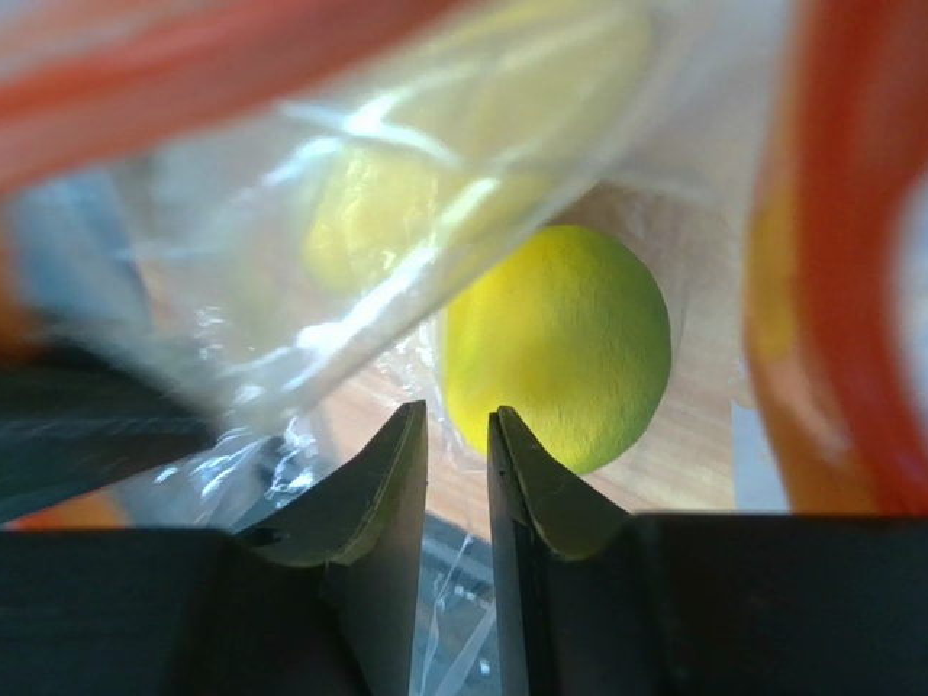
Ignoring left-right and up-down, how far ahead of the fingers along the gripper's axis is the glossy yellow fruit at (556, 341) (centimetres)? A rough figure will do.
around 4 centimetres
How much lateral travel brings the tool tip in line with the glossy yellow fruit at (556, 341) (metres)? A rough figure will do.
0.03 metres to the right
